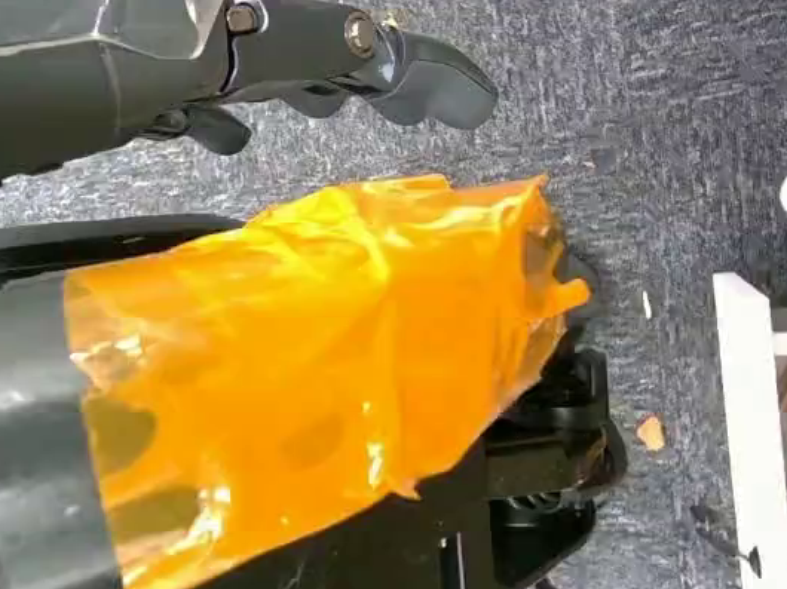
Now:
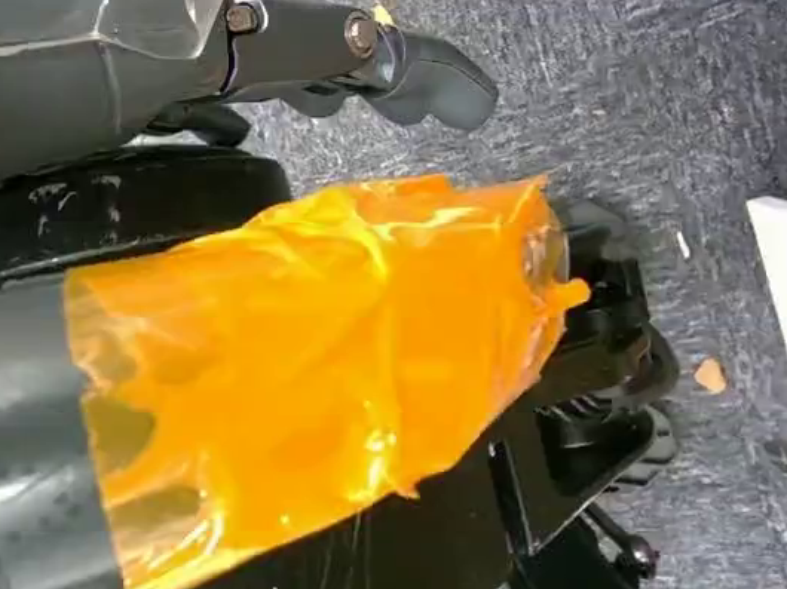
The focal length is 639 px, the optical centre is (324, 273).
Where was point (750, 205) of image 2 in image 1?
[715, 278]
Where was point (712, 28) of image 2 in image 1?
[708, 103]
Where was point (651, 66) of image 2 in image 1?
[645, 128]
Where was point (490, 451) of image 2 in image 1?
[442, 543]
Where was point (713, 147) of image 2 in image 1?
[690, 217]
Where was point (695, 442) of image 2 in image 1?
[627, 493]
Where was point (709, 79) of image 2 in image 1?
[697, 151]
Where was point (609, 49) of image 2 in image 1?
[607, 104]
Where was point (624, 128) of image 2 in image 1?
[610, 184]
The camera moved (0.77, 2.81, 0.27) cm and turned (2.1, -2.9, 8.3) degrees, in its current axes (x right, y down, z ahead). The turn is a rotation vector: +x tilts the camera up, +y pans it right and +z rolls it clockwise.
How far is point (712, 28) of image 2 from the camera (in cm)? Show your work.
Match in image 1: (708, 103)
Lens distortion: small
With the camera's turn undone = (708, 103) rotated by (-2.1, 2.9, -8.3) degrees = (721, 66)
Disparity in y = 66 - 28 = 38 px
Pixels from centre = 66 - 273 = -207 px
Depth = (focal length * move down - pixels from centre * move ahead) / disparity = (639 * 2.81 - (-207) * 0.27) / 38 = (1795.59 - (-55.89)) / 38 = 1851.48 / 38 = 48.7 cm
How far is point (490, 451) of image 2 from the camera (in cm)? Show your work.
Match in image 1: (442, 543)
Lens distortion: small
With the camera's turn undone = (442, 543) rotated by (-2.1, 2.9, -8.3) degrees = (519, 552)
Disparity in y = 552 - 451 = 101 px
Pixels from centre = 552 - 273 = 279 px
Depth = (focal length * move down - pixels from centre * move ahead) / disparity = (639 * 2.81 - 279 * 0.27) / 101 = (1795.59 - 75.33) / 101 = 1720.26 / 101 = 17.0 cm
